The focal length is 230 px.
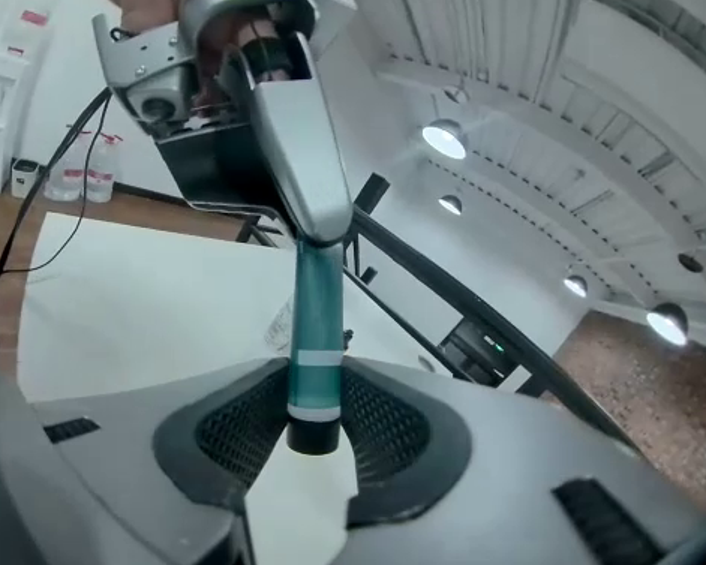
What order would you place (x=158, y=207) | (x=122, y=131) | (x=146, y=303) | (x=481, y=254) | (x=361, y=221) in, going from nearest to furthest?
(x=146, y=303), (x=361, y=221), (x=122, y=131), (x=158, y=207), (x=481, y=254)

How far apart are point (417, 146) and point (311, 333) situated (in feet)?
17.84

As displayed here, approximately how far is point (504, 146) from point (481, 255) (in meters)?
2.74

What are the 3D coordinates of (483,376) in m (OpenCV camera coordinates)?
(3.291, 2.425, 5.358)

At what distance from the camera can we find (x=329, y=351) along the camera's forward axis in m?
0.10

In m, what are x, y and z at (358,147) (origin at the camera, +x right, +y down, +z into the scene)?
(0.149, -2.171, 3.271)

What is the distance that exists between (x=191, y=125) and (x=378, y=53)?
11.956 feet

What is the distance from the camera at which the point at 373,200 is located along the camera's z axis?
198.8cm

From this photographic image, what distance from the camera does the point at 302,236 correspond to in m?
0.10

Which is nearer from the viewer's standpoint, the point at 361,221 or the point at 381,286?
the point at 361,221

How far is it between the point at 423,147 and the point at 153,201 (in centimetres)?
494.7

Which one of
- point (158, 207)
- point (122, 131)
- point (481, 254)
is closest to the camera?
point (122, 131)

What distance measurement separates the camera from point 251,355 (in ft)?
0.96

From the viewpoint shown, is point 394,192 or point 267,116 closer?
point 267,116

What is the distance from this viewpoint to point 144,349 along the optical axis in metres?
0.18

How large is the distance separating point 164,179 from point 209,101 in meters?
2.47

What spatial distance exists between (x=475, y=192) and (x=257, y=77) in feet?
20.22

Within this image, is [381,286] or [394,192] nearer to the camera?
[394,192]

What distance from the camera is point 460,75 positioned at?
1934 mm

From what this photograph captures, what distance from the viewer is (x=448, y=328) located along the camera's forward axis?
5369 mm

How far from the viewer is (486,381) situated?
532.2 centimetres

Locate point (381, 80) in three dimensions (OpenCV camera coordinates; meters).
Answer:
(0.528, -2.916, 2.541)

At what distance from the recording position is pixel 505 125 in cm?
230.8
